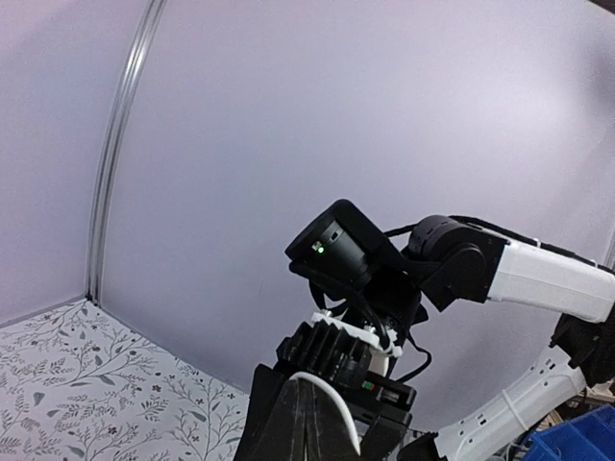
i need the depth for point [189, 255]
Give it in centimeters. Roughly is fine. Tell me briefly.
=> Point [189, 255] lies at roughly 62 centimeters from the camera.
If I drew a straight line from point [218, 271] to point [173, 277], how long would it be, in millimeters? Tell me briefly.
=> The direct distance between point [218, 271] and point [173, 277] works out to 113 millimeters.
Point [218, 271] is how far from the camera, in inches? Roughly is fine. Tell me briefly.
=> Point [218, 271] is at a depth of 24 inches.
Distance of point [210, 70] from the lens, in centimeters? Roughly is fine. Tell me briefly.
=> Looking through the camera, point [210, 70] is about 57 centimeters away.
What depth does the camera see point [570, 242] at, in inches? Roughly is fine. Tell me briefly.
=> Point [570, 242] lies at roughly 17 inches from the camera.
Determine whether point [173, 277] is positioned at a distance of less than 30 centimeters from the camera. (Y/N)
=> N
